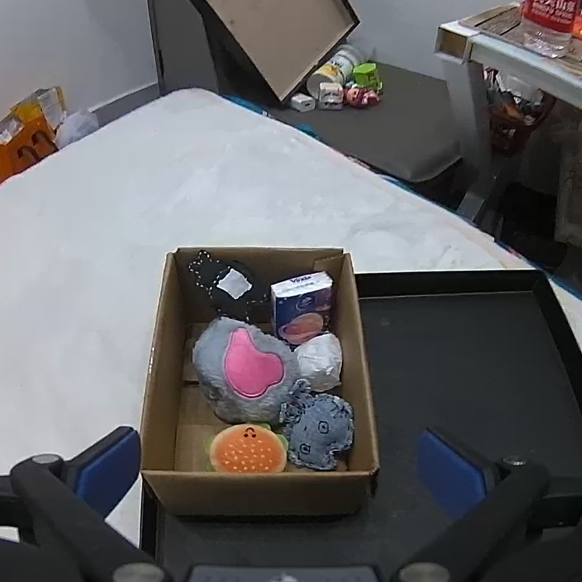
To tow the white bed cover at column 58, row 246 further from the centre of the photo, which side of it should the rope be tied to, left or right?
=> left
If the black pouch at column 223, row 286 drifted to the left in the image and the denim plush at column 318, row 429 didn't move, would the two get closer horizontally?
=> no
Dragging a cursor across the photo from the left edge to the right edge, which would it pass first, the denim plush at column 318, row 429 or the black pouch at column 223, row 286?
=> the black pouch
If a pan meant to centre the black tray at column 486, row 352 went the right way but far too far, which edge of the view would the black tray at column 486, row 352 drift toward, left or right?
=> left
